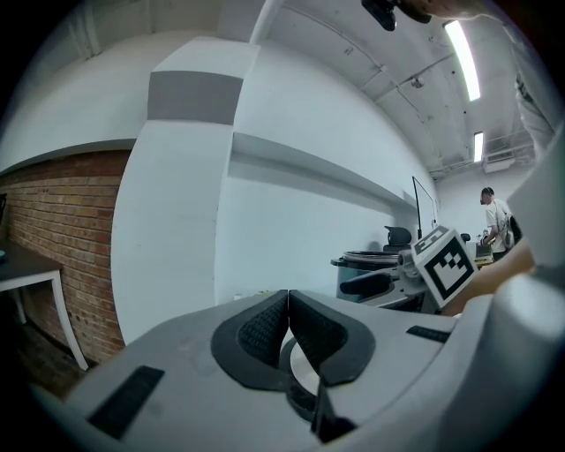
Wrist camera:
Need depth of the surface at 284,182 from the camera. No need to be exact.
0.75 metres.
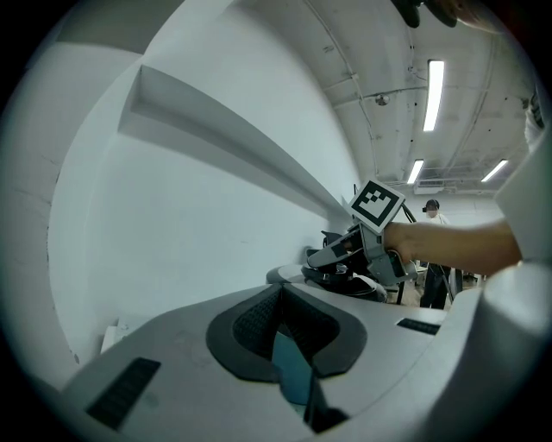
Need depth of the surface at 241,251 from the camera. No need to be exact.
0.57 metres.
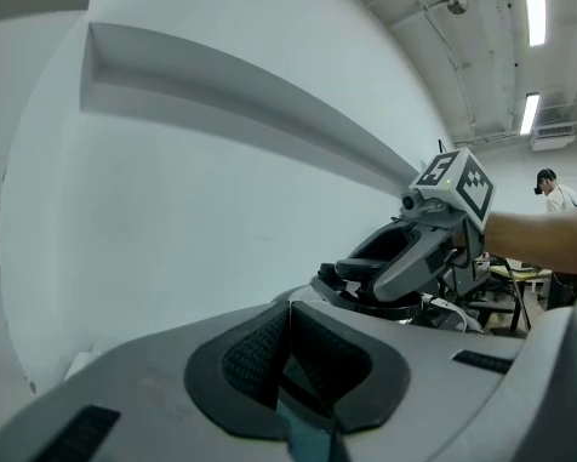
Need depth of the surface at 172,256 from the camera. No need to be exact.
0.42 metres.
